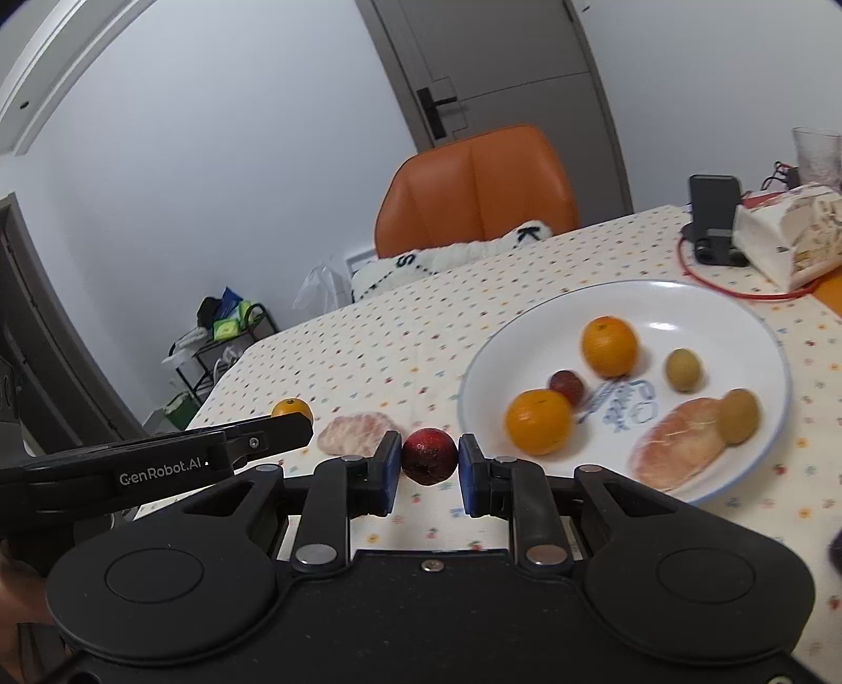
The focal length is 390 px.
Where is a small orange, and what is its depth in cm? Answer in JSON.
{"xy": [539, 416], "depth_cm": 21.1}
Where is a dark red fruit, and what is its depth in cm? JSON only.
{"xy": [428, 456], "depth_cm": 12.9}
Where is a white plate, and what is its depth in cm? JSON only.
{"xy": [738, 350], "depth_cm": 20.0}
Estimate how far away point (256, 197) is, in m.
1.655
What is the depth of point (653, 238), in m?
0.424
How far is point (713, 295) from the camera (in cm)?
22.9
